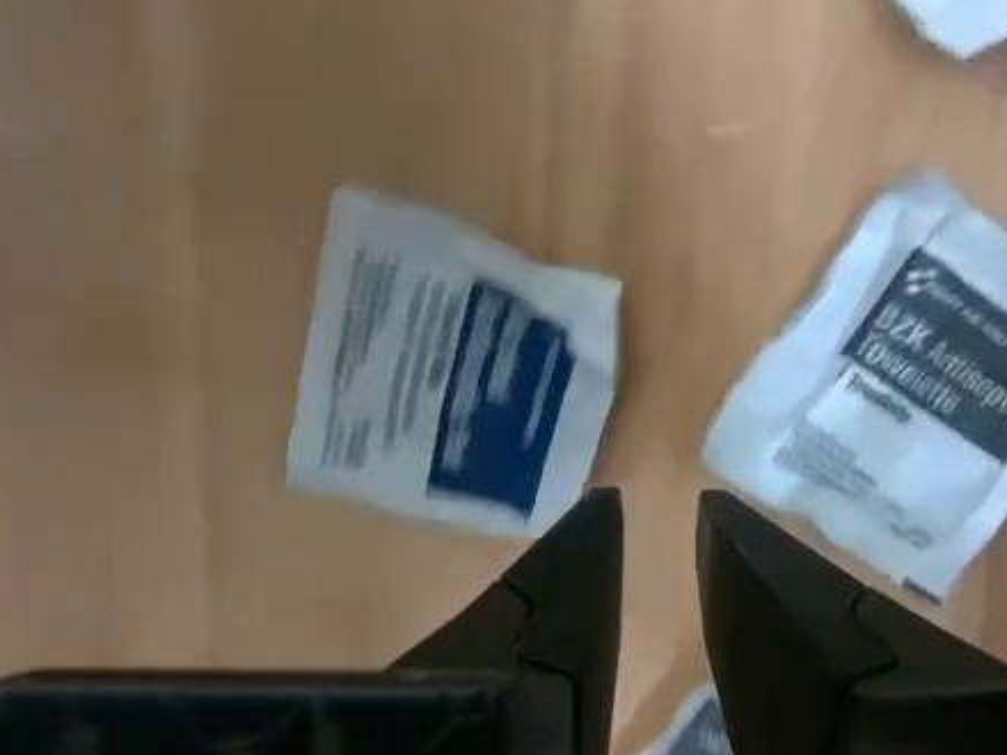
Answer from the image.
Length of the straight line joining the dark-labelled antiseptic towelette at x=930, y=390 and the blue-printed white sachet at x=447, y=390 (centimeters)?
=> 7.7 cm.
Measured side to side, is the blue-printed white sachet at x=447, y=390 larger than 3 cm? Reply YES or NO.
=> YES.
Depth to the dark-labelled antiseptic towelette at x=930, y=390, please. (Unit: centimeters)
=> 11.9 cm.
